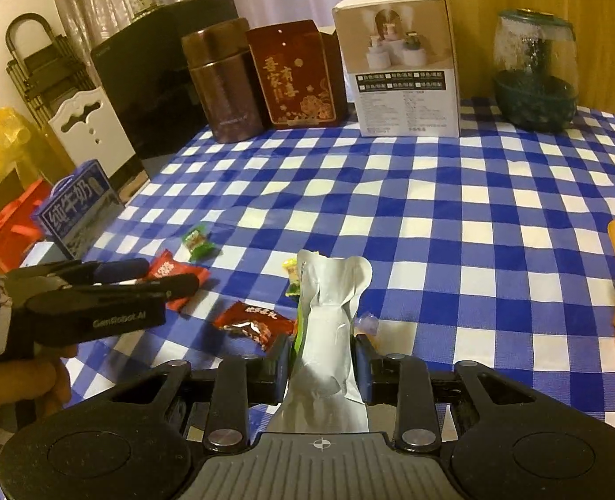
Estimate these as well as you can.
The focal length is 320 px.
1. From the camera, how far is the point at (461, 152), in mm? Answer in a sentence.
Looking through the camera, the point at (461, 152) is about 345 mm away.
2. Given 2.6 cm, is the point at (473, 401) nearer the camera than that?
no
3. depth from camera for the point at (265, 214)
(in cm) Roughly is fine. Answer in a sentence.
The camera is separated from the point at (265, 214) by 34 cm.
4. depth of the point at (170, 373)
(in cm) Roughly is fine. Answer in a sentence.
The camera is separated from the point at (170, 373) by 8 cm.
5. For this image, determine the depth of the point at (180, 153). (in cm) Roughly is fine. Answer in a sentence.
Relative to the camera, the point at (180, 153) sits at a depth of 54 cm.
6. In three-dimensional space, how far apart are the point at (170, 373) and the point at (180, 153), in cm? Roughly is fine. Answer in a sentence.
As the crow flies, the point at (170, 373) to the point at (180, 153) is 54 cm.
